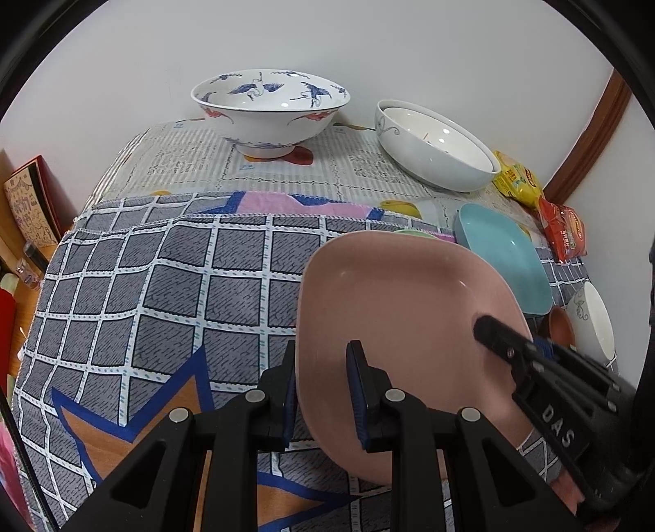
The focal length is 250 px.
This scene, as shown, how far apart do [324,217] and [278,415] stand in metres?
0.141

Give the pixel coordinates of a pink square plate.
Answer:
(405, 295)

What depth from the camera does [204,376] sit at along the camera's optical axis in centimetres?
11.2

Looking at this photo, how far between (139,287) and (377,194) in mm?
212

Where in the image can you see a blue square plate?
[504, 254]

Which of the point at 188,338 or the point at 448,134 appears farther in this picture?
the point at 448,134

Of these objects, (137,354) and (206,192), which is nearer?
(137,354)

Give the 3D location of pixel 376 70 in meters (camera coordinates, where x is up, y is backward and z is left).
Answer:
(0.286, -0.241, -0.071)

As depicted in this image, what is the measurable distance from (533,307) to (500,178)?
0.243 metres

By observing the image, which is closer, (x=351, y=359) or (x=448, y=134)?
(x=351, y=359)

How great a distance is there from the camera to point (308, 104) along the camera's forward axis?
242 mm

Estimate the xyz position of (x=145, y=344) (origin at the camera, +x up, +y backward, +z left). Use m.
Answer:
(-0.031, -0.103, 0.090)

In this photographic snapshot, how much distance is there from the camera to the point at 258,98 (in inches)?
9.41

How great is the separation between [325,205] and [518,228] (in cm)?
22.6

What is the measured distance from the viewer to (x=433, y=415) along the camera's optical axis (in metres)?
0.068

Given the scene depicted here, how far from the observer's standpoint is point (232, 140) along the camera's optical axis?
7.40 inches

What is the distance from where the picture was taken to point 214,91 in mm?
195

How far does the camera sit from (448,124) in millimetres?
285

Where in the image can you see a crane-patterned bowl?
(270, 107)

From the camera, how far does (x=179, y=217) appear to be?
0.156 m
